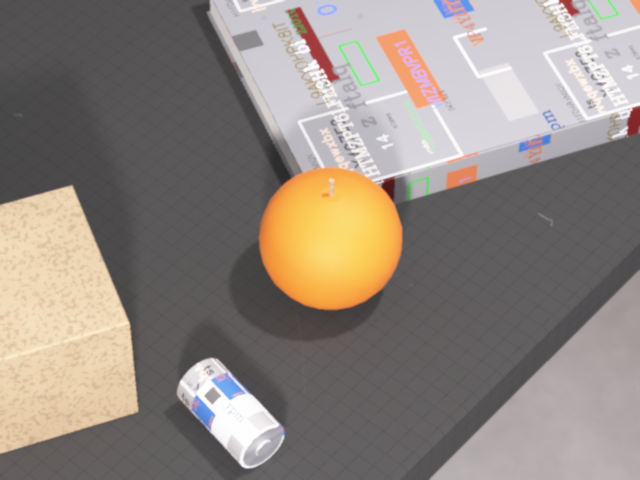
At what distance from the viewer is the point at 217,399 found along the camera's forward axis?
1006 mm

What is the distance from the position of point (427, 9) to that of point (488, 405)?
24.5cm

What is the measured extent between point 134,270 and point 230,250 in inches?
1.96

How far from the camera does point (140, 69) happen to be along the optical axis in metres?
1.180

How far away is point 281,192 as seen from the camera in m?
1.049

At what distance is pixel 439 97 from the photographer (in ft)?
3.736

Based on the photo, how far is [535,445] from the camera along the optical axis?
1788 mm

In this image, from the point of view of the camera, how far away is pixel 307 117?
1129 millimetres

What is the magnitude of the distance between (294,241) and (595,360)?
858 mm

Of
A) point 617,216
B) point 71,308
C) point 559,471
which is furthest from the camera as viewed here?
point 559,471

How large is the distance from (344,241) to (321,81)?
5.78 inches

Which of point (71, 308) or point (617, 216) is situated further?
point (617, 216)

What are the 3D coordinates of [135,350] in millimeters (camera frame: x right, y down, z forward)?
(-90, 54, 1055)

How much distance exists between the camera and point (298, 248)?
1.029 meters

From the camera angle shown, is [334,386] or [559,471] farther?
[559,471]

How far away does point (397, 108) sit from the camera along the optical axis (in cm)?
113.3

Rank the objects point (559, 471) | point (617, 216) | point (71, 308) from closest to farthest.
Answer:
point (71, 308), point (617, 216), point (559, 471)

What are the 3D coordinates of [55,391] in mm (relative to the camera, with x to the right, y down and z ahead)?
(-122, 70, 995)

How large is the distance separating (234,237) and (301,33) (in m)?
0.133

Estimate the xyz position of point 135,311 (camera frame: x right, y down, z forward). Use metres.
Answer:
(-0.091, 0.035, 1.071)

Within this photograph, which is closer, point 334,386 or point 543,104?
point 334,386

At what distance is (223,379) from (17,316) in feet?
0.335

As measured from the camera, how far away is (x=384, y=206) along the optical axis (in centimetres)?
104.3
